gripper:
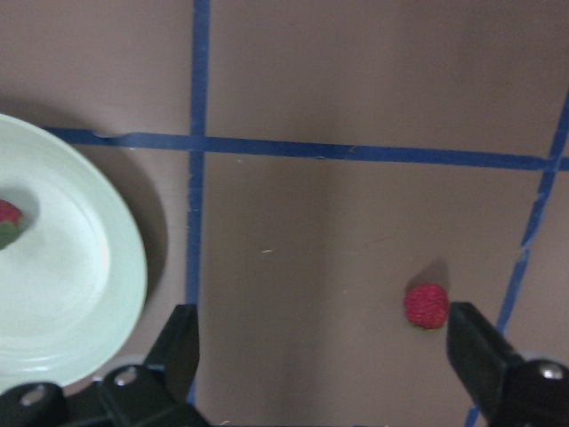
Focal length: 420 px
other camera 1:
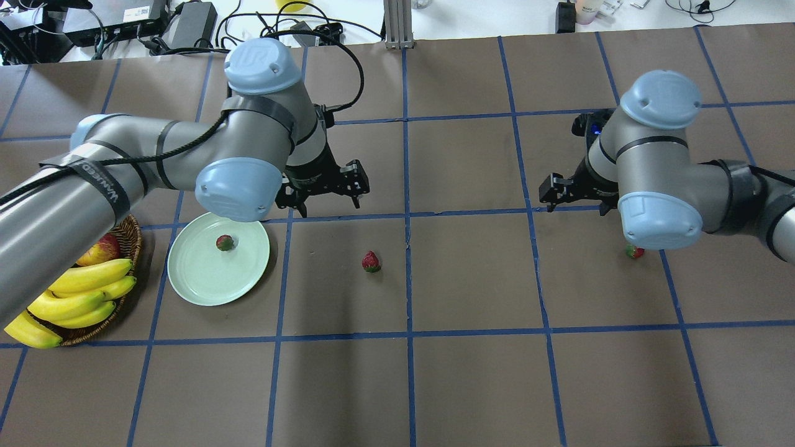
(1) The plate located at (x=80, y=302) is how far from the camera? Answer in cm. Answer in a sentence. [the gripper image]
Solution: It's 28.9 cm away.
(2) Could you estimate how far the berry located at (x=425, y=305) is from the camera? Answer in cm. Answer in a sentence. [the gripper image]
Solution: I'd say 29.1 cm.
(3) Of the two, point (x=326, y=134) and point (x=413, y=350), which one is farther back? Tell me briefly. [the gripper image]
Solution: Looks like point (x=413, y=350).
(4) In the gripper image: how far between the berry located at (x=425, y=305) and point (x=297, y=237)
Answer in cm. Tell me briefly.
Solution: 10.1 cm
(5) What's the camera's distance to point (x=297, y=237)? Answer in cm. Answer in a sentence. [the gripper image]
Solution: That's 28.9 cm.
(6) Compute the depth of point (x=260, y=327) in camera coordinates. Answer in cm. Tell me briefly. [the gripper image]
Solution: 31.2 cm from the camera.
